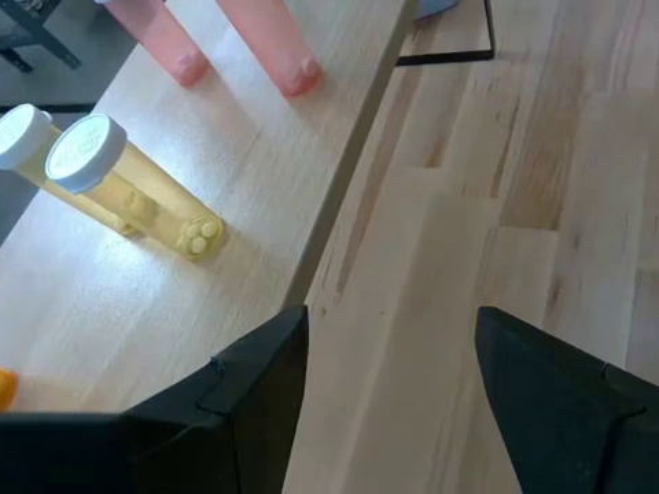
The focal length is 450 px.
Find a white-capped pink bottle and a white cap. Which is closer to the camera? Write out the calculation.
White-capped pink bottle: pixel (162, 29), depth ≈ 22.6 cm
White cap: pixel (89, 144), depth ≈ 13.5 cm
Comparison: 13.5 < 22.6
Closer: white cap
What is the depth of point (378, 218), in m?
0.337
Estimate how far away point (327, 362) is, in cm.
29.8
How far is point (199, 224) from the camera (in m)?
0.176
